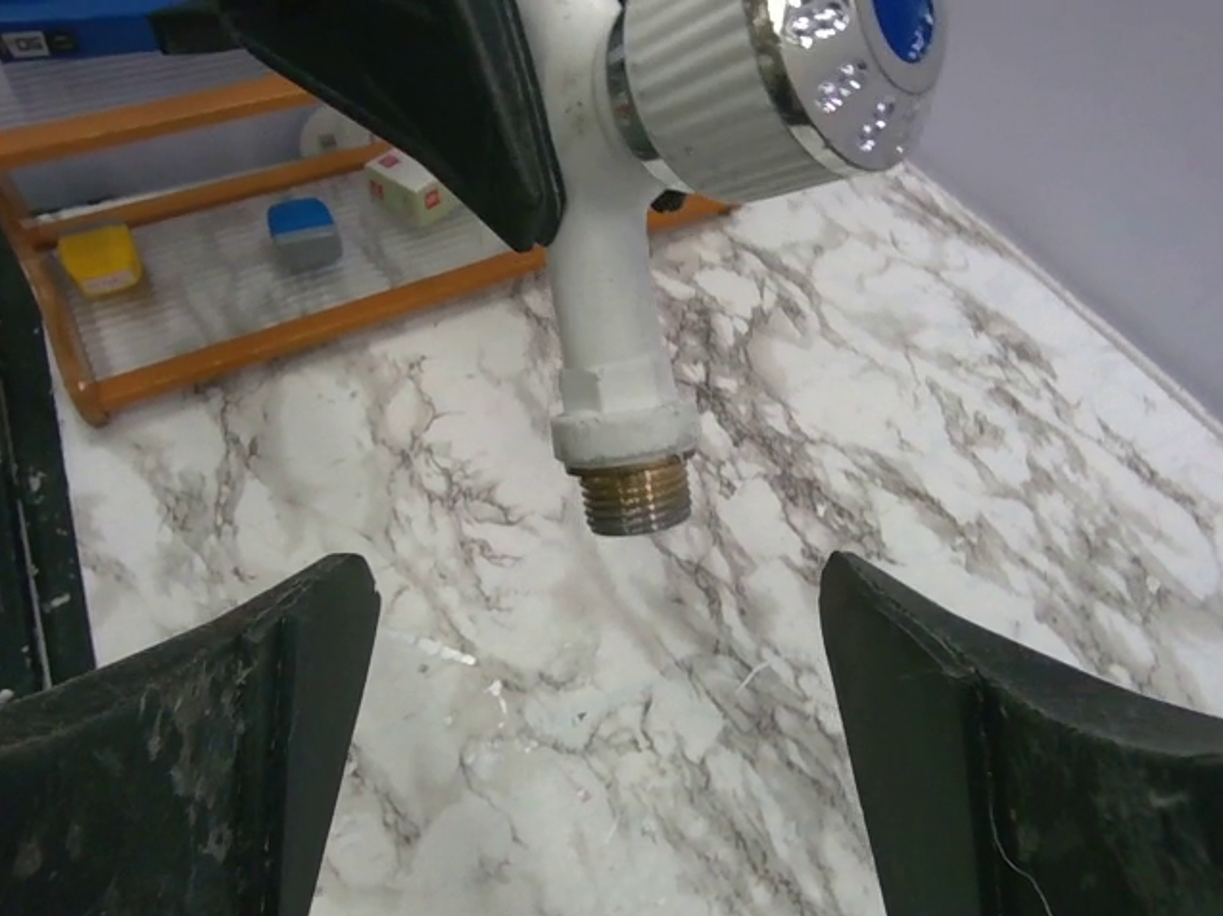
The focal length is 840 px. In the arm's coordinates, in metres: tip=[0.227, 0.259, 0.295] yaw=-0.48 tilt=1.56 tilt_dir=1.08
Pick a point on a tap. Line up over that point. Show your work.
Tap: at (575, 106)
Going straight down, the gripper lands at: (542, 913)
Error right in the image ≈ -0.008 m (measured in the arm's xy plane; from this camera angle, the point appears right of the landing spot)
Error up in the image ≈ 0.045 m
Image right, in the arm's axes = (cos(yaw), sin(yaw)) = (cos(-0.48), sin(-0.48)) = (0.887, -0.462)
Image up, in the arm's axes = (-sin(yaw), cos(yaw)) = (0.462, 0.887)
Move = error right × image right + error up × image up = -0.008 × (0.887, -0.462) + 0.045 × (0.462, 0.887) = (0.014, 0.044) m
Goal = tip + move = (0.227, 0.259) + (0.014, 0.044) = (0.241, 0.303) m
Distance to move = √(0.014² + 0.044²) = 0.046 m
Lined up before moving (within 0.02 m)? 0.046 ≥ 0.02, so no
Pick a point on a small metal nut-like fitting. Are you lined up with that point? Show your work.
Small metal nut-like fitting: at (638, 498)
Going straight down, the gripper lands at: (542, 913)
Error right in the image ≈ 0.007 m
Error up in the image ≈ 0.007 m
Image right, in the arm's axes = (cos(yaw), sin(yaw)) = (cos(-0.48), sin(-0.48)) = (0.887, -0.462)
Image up, in the arm's axes = (-sin(yaw), cos(yaw)) = (0.462, 0.887)
Move = error right × image right + error up × image up = 0.007 × (0.887, -0.462) + 0.007 × (0.462, 0.887) = (0.009, 0.003) m
Goal = tip + move = (0.227, 0.259) + (0.009, 0.003) = (0.236, 0.262) m
Distance to move = √(0.009² + 0.003²) = 0.009 m
Lined up (within 0.02 m)? 0.009 < 0.02, so yes
